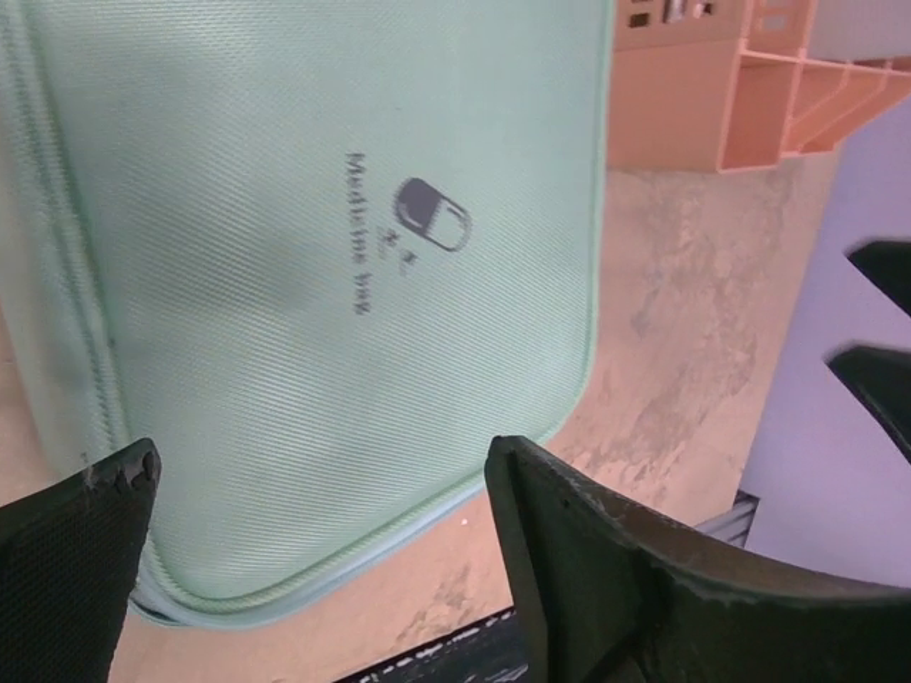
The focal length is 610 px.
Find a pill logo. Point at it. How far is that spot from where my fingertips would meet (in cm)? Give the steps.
Where the fingertips would meet: pixel (334, 451), depth ≈ 14.8 cm
Pill logo: pixel (430, 214), depth ≈ 21.1 cm
Forward = object depth − fingertip depth = 21.1 − 14.8 = 6.3 cm
Right of the fingertips ≈ 3.0 cm
Down from the fingertips ≈ -7.1 cm
Total distance = √(forward² + right² + down²) = √(6.3² + 3.0² + (-7.1)²) = 10.0 cm
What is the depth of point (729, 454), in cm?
71.8
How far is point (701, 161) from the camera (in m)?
0.346
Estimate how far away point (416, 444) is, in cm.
23.9
